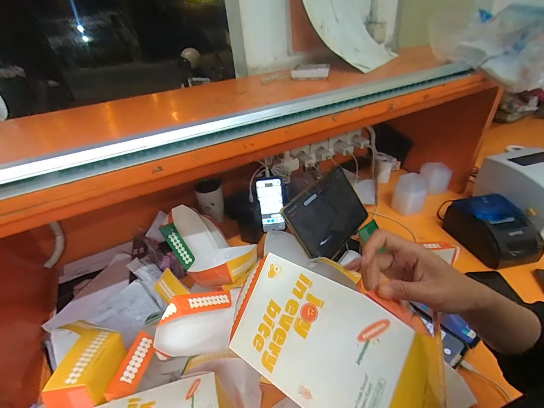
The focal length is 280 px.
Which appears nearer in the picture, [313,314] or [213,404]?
[313,314]

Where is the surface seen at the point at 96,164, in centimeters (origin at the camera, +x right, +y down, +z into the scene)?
(-21.5, -4.8, 34.2)

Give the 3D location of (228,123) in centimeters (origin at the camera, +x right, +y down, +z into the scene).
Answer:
(-6.3, -11.7, 40.3)

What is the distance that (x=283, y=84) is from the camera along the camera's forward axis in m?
0.72

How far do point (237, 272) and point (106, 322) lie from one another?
320mm

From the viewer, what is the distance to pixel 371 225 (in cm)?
64.1

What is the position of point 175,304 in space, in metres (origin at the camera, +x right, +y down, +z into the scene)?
(-0.151, 0.158, 0.437)

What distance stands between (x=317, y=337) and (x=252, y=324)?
0.07m

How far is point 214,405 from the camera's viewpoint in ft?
1.14

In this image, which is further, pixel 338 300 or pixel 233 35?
pixel 233 35

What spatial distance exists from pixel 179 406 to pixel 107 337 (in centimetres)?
15.9

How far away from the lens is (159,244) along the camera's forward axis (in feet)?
2.27

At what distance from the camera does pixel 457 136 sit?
3.371 feet

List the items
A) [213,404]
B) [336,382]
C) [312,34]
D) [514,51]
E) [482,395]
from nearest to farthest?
[336,382] < [213,404] < [482,395] < [514,51] < [312,34]

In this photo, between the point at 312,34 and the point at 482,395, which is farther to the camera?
the point at 312,34

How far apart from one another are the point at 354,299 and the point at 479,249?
23.37 inches

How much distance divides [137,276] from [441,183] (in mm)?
920

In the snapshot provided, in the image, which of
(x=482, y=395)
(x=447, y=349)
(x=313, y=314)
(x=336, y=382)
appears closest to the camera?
(x=336, y=382)

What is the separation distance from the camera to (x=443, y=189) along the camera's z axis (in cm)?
89.0

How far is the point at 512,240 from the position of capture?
0.64 m

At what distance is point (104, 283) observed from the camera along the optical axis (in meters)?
0.73

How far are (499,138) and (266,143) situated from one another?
131.6 centimetres

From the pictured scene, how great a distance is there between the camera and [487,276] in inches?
25.21
